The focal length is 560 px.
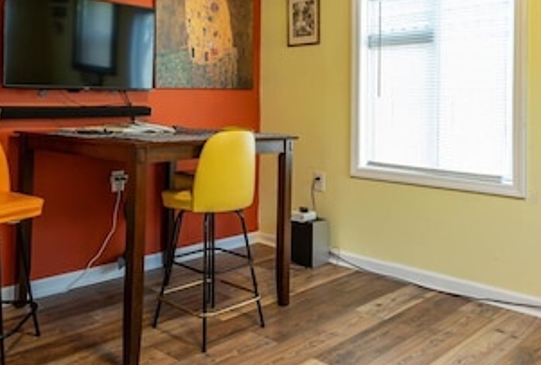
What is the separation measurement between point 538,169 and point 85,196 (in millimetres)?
2549

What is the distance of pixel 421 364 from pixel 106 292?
70.4 inches

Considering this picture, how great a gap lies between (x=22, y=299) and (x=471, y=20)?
2.95 metres

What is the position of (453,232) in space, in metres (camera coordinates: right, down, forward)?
(1.07, 0.28, 3.34)

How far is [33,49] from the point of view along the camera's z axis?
2810mm

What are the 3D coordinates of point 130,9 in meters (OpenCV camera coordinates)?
(-0.85, -1.04, 3.22)

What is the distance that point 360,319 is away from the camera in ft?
9.87

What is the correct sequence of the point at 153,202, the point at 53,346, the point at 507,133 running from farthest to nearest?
1. the point at 153,202
2. the point at 507,133
3. the point at 53,346

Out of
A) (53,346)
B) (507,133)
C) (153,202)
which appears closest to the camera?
(53,346)

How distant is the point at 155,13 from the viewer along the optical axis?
3.48 metres

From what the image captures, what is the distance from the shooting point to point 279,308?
3131 millimetres

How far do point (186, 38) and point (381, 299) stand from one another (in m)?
2.10

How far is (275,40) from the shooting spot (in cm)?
417

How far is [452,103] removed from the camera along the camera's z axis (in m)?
3.37

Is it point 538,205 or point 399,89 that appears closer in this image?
point 538,205

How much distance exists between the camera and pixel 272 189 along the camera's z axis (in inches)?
172

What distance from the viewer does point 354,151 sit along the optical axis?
3.78 meters

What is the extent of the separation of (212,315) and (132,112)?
136 centimetres

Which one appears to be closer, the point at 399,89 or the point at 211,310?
the point at 211,310

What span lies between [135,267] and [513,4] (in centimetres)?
238

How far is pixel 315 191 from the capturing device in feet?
13.4

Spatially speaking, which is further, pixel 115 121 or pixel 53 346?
pixel 115 121

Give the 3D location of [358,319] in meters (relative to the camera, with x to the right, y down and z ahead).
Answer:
(0.45, 0.69, 3.01)
